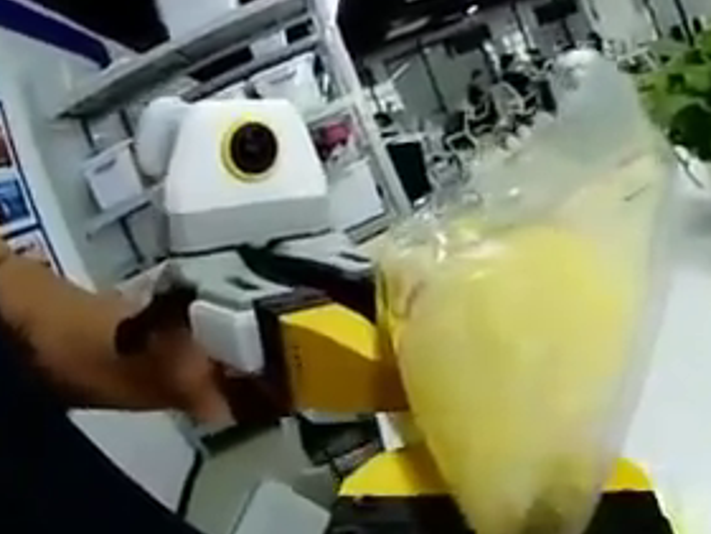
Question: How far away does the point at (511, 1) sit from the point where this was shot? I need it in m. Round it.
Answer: 5.14 metres.

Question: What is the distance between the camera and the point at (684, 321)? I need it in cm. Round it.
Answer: 57 centimetres.

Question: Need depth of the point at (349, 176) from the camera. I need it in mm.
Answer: 2233 millimetres.

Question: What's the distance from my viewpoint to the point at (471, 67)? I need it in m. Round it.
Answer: 5.40 metres.

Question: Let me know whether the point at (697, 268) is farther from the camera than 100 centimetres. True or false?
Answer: False.

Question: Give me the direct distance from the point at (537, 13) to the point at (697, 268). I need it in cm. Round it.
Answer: 542 centimetres.

